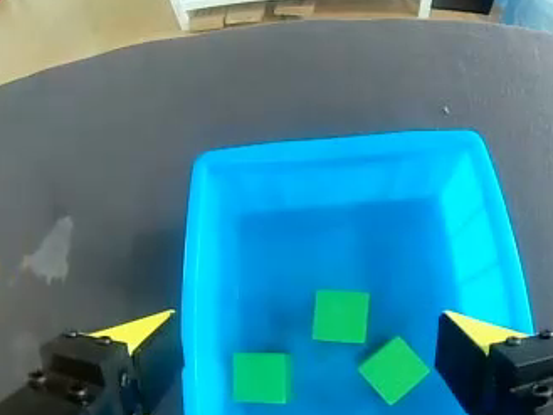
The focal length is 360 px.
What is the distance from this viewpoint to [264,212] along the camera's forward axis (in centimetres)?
25.0

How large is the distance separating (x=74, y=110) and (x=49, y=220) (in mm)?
136

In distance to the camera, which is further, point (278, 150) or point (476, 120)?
point (476, 120)

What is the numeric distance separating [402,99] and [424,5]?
135.5cm

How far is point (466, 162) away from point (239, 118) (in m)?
0.191

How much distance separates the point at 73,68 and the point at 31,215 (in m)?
0.210

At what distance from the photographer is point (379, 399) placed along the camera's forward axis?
7.60 inches

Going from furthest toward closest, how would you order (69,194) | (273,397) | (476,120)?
(69,194)
(476,120)
(273,397)

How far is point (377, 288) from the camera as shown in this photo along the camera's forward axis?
8.69 inches

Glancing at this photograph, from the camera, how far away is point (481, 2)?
1.219 m

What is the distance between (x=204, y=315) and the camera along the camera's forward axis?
7.08 inches

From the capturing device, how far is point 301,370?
209 millimetres

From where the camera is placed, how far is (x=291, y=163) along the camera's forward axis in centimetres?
19.6

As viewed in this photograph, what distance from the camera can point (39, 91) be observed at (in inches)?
15.24

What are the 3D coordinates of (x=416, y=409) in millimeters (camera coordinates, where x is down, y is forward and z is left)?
(129, 185, -83)

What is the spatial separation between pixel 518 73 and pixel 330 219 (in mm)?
250

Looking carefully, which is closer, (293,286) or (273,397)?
(273,397)

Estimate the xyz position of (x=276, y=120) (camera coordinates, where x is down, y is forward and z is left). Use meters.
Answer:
(-0.073, 0.294, 0.001)

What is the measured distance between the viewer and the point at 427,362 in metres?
0.196

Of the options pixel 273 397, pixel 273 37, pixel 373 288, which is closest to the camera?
pixel 273 397

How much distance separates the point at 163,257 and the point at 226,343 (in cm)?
8.8

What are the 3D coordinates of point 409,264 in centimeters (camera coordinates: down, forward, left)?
(3.9, 22.2, -8.7)

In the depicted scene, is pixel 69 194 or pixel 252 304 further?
pixel 69 194
